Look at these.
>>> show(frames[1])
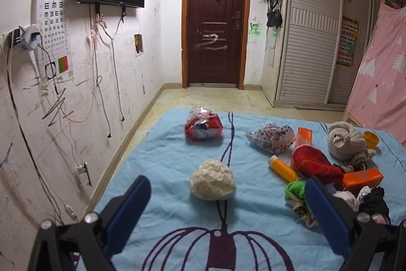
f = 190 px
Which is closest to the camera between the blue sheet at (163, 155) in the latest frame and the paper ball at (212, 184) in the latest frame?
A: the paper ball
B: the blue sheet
A
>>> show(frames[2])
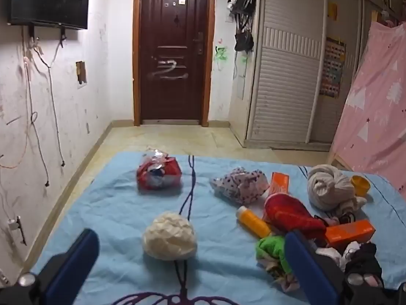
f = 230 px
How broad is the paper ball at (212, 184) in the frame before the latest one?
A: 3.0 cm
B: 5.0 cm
B
